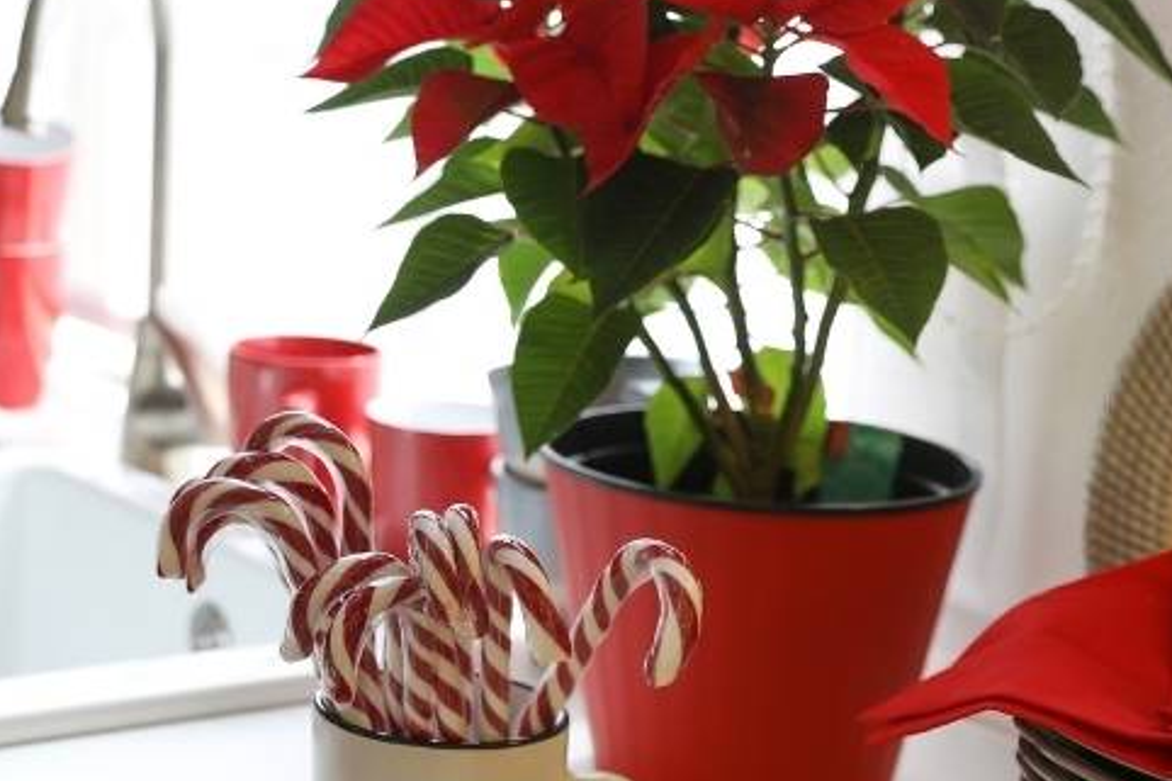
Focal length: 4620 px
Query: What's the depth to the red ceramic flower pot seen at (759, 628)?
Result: 1.70 m.
